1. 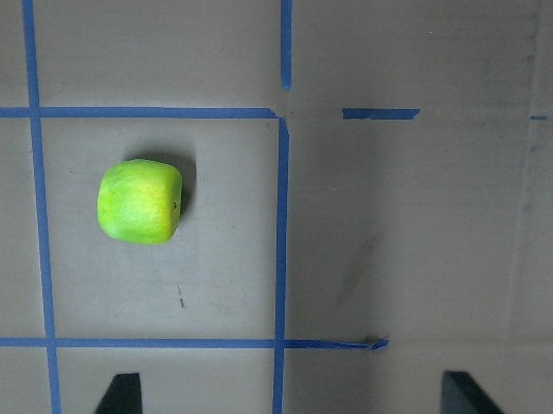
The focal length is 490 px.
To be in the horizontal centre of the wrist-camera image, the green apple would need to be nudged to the right.
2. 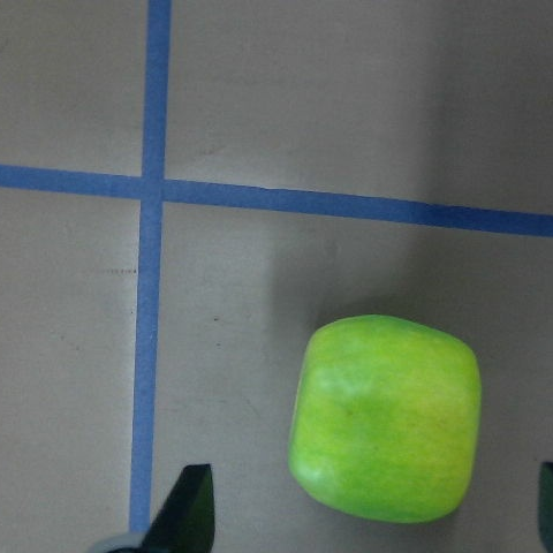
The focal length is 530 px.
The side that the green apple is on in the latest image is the right.
